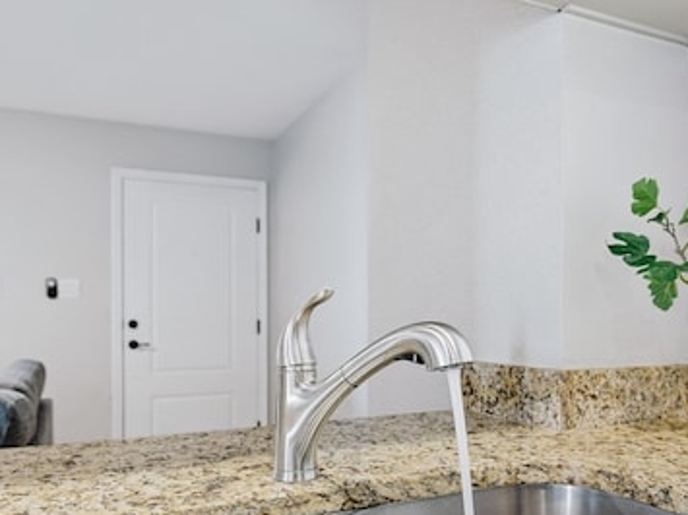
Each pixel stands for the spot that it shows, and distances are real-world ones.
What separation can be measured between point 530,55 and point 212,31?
1.90 meters

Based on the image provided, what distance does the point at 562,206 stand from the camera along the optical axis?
113 cm

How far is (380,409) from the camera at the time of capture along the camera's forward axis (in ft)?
7.10

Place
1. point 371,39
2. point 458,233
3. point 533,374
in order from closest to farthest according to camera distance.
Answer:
point 533,374, point 458,233, point 371,39

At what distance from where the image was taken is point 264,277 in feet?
14.1

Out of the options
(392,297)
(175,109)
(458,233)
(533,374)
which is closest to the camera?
(533,374)

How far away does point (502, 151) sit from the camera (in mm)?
1300

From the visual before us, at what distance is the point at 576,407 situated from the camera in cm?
107

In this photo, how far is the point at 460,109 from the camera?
5.22 ft

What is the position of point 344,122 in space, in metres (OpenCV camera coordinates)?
(0.01, -0.65, 3.14)

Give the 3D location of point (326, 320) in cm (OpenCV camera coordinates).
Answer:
(-8, 32, 311)

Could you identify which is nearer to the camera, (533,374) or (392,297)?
(533,374)

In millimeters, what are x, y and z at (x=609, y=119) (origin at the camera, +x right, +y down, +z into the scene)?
(501, -258, 1175)

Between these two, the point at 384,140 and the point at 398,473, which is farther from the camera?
the point at 384,140

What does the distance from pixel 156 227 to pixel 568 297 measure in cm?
335

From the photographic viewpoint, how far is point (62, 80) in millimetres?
3381

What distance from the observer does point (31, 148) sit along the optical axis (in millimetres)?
3860

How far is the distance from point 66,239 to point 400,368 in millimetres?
2616

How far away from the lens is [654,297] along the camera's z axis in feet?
3.40

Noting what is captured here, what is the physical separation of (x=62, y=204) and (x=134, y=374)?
1099 mm

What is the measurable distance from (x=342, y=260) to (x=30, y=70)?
178 cm

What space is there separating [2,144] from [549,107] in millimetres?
3526

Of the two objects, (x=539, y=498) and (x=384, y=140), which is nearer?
(x=539, y=498)
